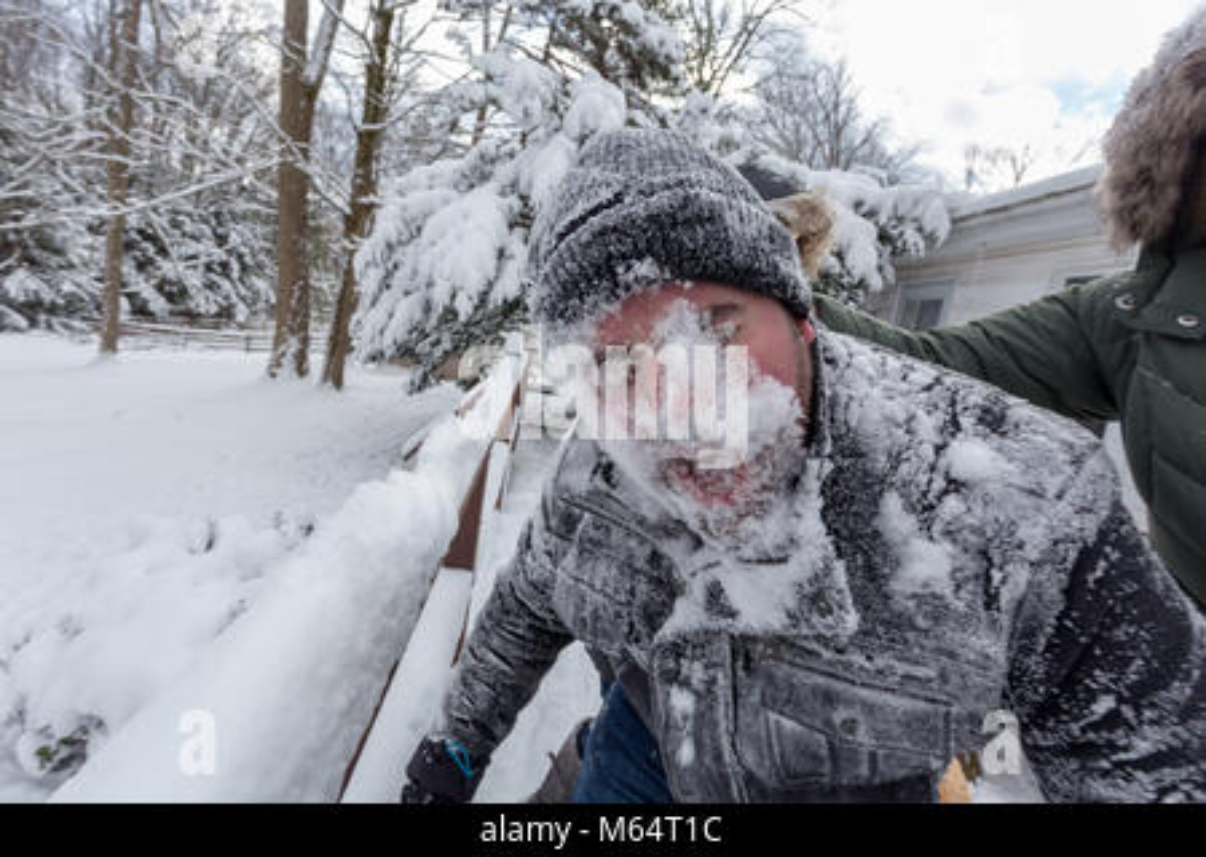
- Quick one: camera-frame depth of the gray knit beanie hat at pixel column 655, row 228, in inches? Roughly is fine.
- Close to 21 inches.
